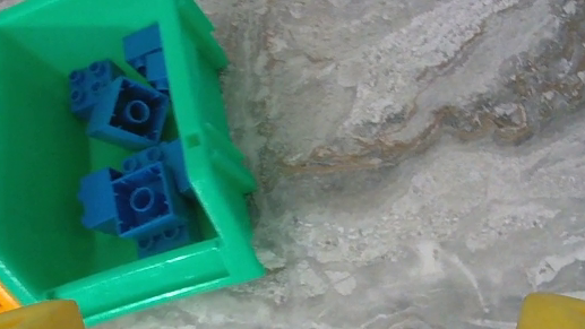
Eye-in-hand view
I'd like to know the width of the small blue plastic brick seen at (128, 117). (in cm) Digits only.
4.1
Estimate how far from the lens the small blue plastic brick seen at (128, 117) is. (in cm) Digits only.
25.6
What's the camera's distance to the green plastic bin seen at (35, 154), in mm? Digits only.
256
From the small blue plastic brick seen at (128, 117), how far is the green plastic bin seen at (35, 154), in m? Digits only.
0.059
